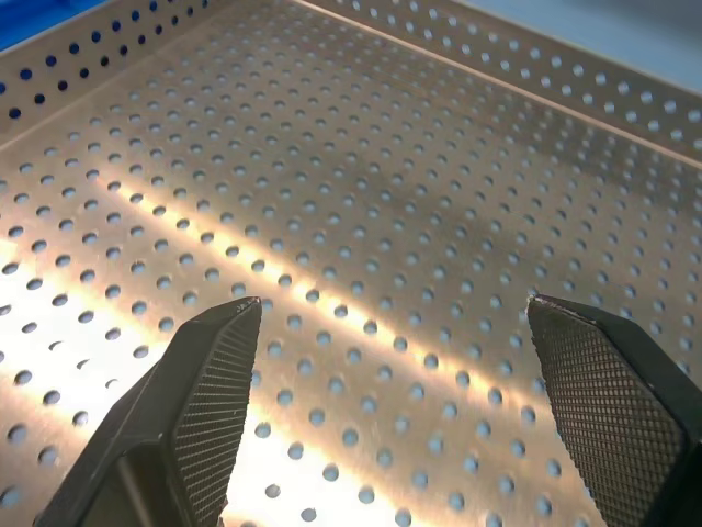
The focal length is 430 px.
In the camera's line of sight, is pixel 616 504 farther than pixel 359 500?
No

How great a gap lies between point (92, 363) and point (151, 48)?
22.7 centimetres

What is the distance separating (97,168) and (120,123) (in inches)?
1.55

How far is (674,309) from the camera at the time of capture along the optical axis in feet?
0.791

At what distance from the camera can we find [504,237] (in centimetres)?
25.4

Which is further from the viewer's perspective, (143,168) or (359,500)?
(143,168)

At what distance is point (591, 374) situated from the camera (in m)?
0.076

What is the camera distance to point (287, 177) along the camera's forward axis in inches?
10.04

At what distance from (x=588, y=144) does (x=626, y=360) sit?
0.965ft

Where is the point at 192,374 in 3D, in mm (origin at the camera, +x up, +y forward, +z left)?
(-17, 67, 24)

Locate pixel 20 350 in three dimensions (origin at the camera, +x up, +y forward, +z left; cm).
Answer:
(-3.7, 18.0, 13.6)

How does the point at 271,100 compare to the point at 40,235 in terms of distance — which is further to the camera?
the point at 271,100

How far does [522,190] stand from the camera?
0.912ft

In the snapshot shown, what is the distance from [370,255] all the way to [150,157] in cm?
13.9

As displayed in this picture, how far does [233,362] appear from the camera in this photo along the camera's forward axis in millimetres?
82

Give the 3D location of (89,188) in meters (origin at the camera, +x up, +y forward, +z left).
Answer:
(0.040, 0.232, 0.137)

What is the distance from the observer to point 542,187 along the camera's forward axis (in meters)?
0.285

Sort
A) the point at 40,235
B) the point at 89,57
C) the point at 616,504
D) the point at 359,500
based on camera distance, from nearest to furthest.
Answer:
the point at 616,504
the point at 359,500
the point at 40,235
the point at 89,57

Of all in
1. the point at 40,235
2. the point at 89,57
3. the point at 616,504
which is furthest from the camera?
the point at 89,57

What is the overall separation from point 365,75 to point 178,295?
0.216 meters

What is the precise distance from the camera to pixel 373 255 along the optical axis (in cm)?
23.3

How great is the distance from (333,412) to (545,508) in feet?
0.312

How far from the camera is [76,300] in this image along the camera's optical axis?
0.642 ft
